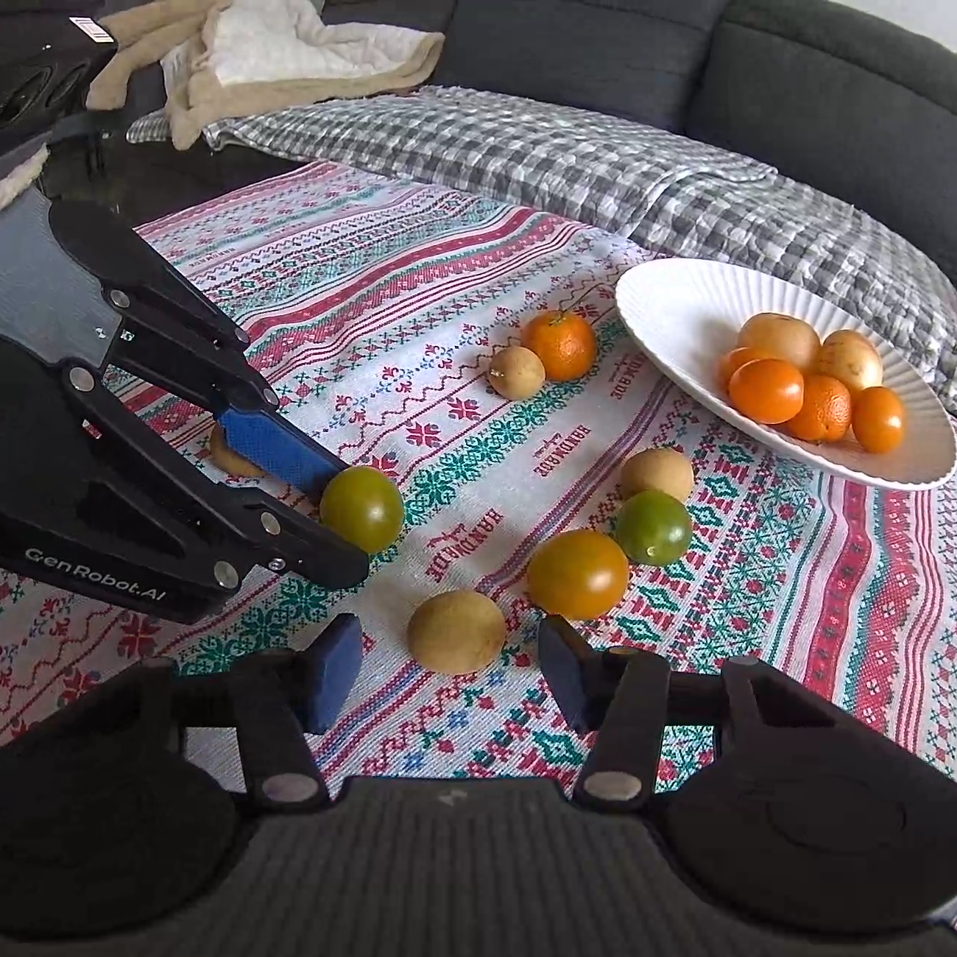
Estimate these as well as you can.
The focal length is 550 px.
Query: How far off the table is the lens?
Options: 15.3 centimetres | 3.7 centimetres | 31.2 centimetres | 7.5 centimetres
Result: 15.3 centimetres
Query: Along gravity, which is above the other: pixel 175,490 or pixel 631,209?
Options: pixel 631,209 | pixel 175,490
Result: pixel 175,490
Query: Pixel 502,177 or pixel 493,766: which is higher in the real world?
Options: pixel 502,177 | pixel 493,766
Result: pixel 502,177
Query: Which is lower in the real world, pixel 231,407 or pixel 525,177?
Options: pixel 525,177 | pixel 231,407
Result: pixel 525,177
